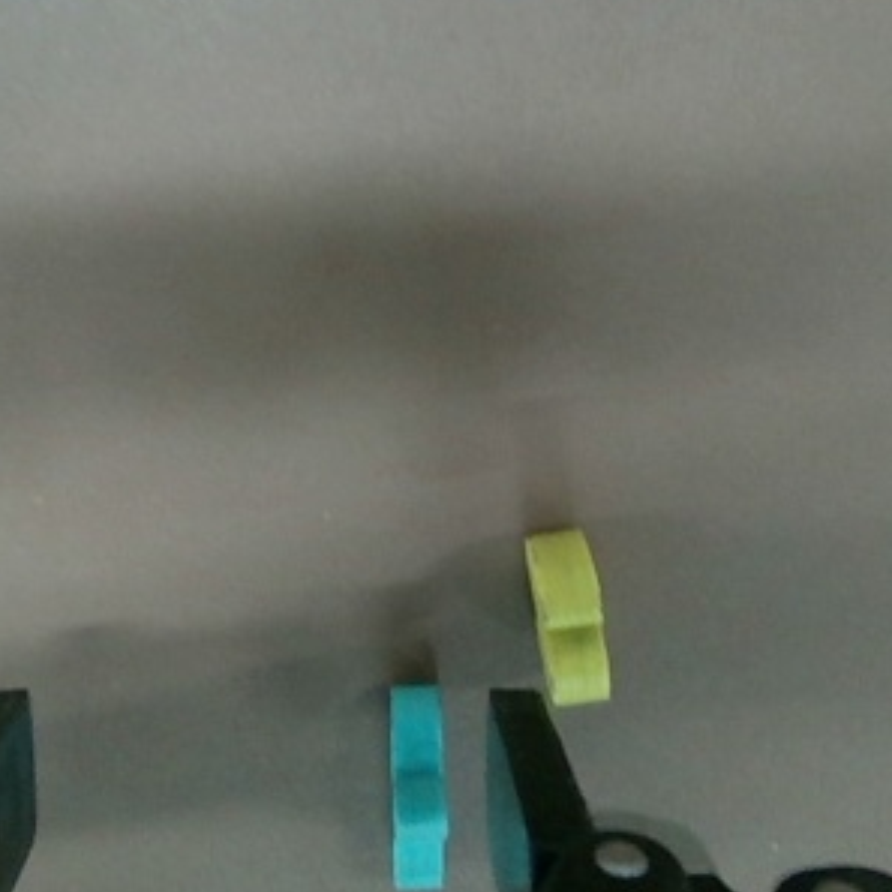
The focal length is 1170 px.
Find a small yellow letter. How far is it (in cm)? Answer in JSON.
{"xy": [563, 617], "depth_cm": 16.3}
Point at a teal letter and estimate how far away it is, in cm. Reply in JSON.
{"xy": [412, 791], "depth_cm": 17.8}
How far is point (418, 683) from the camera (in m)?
0.182
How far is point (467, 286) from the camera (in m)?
0.166
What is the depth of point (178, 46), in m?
0.158
